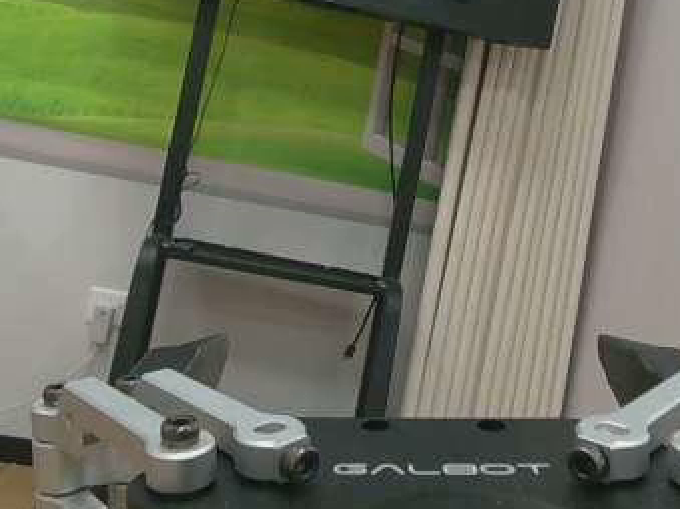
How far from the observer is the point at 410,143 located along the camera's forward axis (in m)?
1.772

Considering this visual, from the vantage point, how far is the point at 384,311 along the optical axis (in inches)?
65.95

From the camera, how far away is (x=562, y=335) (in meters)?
1.838

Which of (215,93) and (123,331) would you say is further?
(215,93)

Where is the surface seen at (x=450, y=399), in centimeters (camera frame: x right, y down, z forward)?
(25.2, 32.8, 182.0)

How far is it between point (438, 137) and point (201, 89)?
1.884ft

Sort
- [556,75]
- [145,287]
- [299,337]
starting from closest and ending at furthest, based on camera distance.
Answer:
[145,287]
[556,75]
[299,337]

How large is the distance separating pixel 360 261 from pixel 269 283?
223 millimetres

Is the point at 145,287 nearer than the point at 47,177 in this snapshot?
Yes

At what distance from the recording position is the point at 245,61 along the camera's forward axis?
184.5 cm

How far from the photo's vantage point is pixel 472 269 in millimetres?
1802

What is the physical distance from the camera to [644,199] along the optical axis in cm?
165.6

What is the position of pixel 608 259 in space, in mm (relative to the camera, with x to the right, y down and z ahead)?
(612, 11, 1772)

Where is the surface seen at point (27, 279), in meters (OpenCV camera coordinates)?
(-0.722, 0.055, 1.862)

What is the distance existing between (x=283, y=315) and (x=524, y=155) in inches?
27.03

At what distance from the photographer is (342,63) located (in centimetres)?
186.6

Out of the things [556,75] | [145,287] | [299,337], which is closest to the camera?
[145,287]

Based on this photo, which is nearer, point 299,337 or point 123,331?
point 123,331

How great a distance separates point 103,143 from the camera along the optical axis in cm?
184.0

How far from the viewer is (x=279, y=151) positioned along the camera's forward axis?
1877mm

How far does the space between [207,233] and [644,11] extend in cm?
115.6

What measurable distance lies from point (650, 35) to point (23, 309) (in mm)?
1579

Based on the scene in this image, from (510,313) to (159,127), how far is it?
92.7 centimetres
